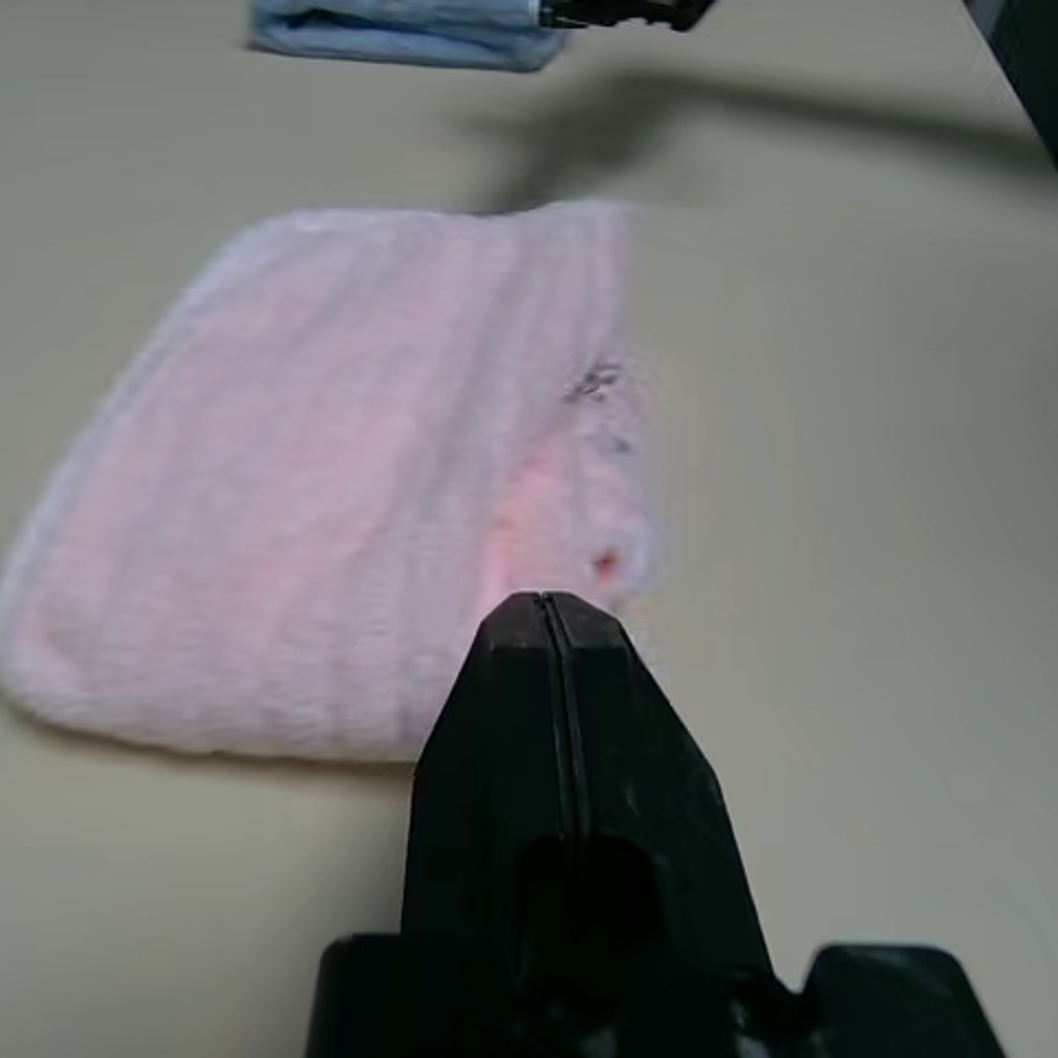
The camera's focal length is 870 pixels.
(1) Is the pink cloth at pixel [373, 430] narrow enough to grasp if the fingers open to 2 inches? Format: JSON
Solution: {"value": false}
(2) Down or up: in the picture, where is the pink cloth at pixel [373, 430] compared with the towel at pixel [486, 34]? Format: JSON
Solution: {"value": "down"}
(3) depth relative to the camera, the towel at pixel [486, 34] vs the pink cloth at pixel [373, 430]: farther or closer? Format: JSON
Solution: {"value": "farther"}
